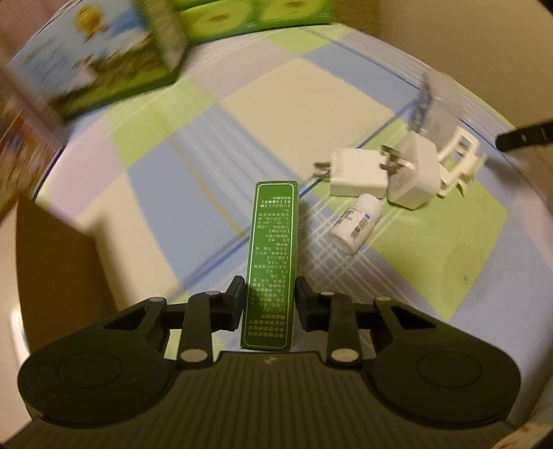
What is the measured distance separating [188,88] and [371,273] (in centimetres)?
33.5

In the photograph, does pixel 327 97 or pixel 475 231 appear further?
pixel 327 97

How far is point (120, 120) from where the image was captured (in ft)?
1.071

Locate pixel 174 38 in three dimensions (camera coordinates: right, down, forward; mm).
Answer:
(-154, -290, 319)

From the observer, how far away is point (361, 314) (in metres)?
0.091

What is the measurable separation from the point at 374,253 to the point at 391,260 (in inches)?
0.64

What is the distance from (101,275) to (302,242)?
8.11 inches

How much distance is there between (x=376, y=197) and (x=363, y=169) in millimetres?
28

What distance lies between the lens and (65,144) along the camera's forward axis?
338 mm

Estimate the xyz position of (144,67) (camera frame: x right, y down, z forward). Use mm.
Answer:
(-184, -223, 298)

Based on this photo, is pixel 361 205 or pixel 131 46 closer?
pixel 361 205

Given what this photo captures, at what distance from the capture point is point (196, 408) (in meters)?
0.041

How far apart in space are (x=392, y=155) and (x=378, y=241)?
7.3cm

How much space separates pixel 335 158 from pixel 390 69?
212 millimetres

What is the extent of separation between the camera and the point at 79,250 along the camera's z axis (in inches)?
8.05

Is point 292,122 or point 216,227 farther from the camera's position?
point 292,122

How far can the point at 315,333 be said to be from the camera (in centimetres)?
17.8

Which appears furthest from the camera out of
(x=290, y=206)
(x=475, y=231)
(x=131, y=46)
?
(x=131, y=46)

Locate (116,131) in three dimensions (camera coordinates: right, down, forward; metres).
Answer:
(-0.226, -0.130, 0.317)

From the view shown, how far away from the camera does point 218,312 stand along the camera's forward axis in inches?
4.00

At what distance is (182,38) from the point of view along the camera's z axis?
0.349 metres

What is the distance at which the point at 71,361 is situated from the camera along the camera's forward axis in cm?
4.5

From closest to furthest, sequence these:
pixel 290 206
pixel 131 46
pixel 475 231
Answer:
1. pixel 290 206
2. pixel 475 231
3. pixel 131 46
